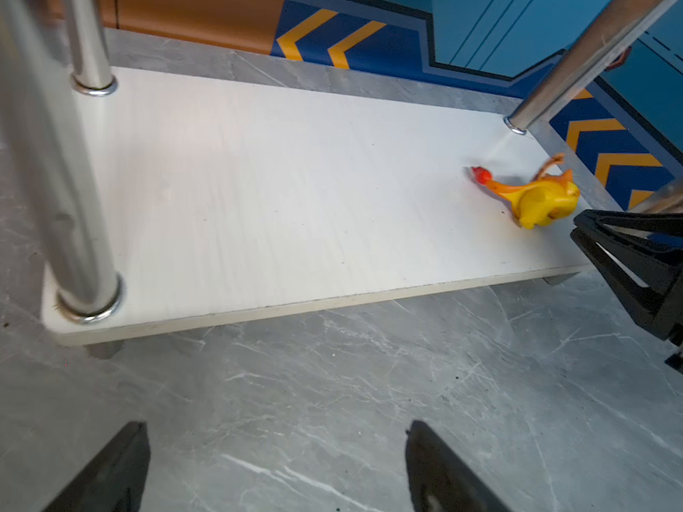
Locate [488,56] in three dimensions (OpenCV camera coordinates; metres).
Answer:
(0.250, -0.329, 0.655)

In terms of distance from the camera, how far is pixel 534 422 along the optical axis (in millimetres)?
330

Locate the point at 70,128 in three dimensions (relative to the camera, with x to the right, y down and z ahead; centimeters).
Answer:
(-7.4, -3.2, 8.1)

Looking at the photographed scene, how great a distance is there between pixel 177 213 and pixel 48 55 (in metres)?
0.14

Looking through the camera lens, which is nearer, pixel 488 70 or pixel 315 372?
pixel 315 372

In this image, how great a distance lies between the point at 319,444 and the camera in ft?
0.77

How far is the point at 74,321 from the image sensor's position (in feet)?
0.47

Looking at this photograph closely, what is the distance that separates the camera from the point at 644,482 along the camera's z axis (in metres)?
0.35

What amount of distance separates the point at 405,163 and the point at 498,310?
0.17 m

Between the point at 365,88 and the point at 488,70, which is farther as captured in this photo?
the point at 488,70

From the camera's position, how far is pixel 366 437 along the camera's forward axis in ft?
0.83

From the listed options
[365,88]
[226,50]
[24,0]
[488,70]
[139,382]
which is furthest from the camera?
[488,70]

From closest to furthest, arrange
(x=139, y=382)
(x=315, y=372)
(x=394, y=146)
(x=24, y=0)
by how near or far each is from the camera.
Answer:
(x=24, y=0)
(x=139, y=382)
(x=315, y=372)
(x=394, y=146)

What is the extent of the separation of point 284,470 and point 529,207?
0.28 m

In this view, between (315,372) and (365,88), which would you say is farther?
(365,88)

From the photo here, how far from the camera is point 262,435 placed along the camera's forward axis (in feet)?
0.72

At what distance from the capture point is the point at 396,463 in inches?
10.05

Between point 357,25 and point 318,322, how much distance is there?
1.412ft

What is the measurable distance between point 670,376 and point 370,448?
0.38 metres

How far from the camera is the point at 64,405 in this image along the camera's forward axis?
0.18 metres

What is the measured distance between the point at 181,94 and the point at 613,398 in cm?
47.2

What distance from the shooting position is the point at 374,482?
0.790 feet

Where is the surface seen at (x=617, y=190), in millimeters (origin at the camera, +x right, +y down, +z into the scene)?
(480, -111, 718)
